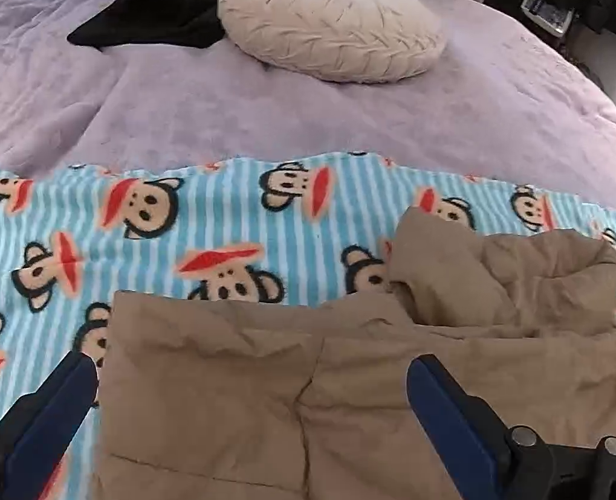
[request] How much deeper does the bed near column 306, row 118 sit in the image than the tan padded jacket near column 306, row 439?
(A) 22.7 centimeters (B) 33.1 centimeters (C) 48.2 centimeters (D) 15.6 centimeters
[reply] A
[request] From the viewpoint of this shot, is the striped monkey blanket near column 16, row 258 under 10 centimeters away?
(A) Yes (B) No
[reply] B
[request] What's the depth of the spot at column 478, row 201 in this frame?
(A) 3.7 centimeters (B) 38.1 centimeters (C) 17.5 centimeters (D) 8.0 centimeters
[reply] B
